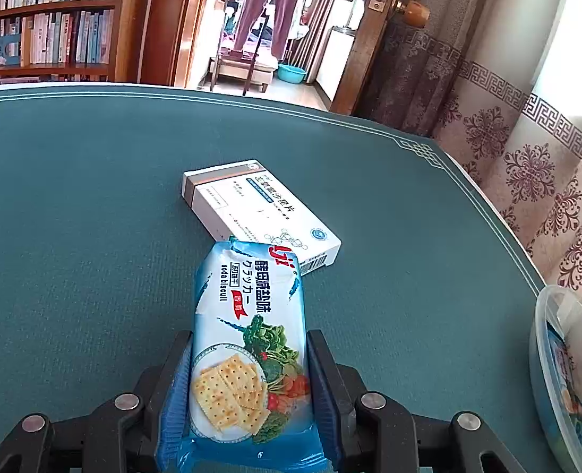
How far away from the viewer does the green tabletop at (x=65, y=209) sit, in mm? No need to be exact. 183
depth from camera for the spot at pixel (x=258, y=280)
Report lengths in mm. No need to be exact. 123
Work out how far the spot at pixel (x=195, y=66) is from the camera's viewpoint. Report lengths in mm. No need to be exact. 2372
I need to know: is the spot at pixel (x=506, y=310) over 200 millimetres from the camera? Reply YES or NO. YES
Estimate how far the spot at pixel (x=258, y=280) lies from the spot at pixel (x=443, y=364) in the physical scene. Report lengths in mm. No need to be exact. 148
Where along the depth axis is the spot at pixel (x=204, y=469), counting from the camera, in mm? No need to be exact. 108
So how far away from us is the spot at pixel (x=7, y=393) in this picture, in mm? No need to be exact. 93
